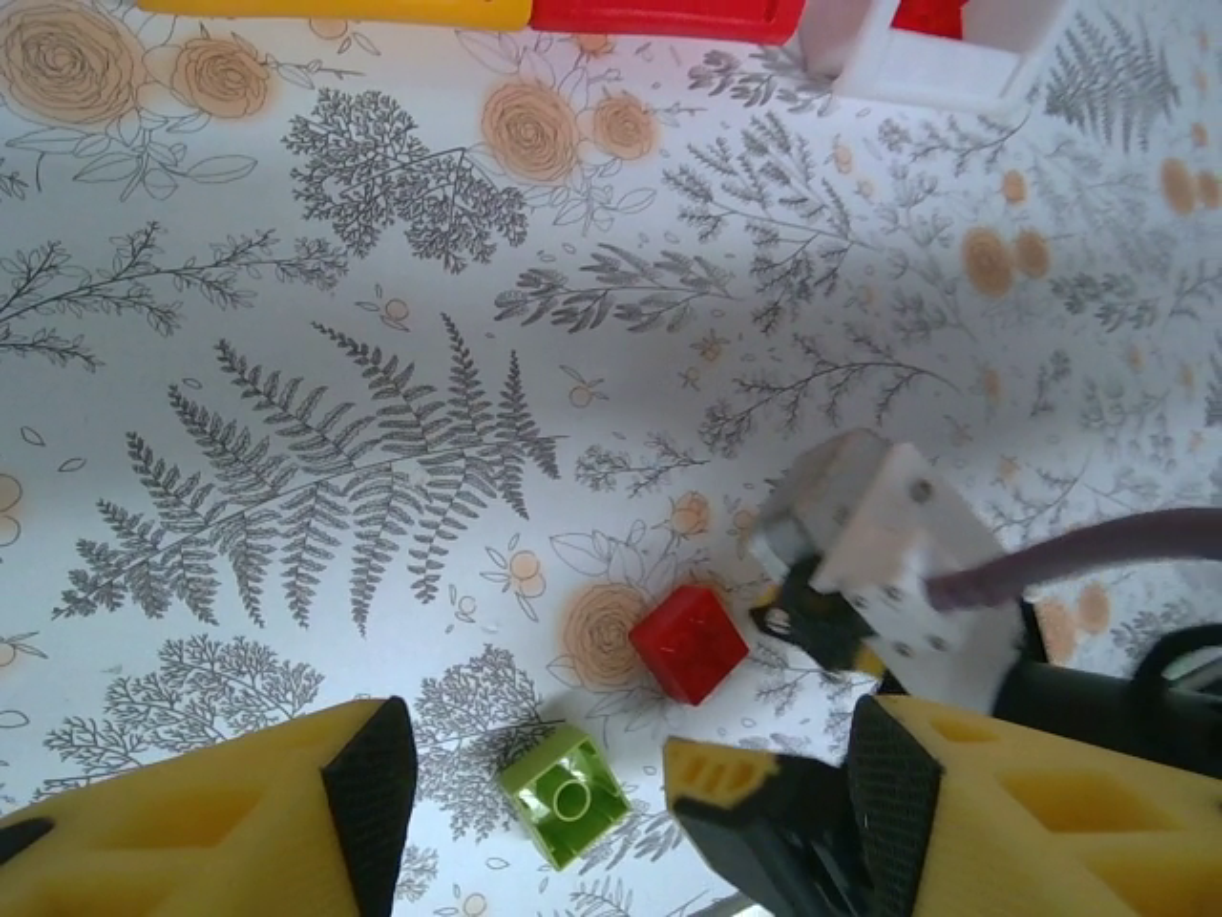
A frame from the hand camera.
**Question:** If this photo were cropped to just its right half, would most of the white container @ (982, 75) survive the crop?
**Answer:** Yes.

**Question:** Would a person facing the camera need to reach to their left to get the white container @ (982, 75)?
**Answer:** Yes.

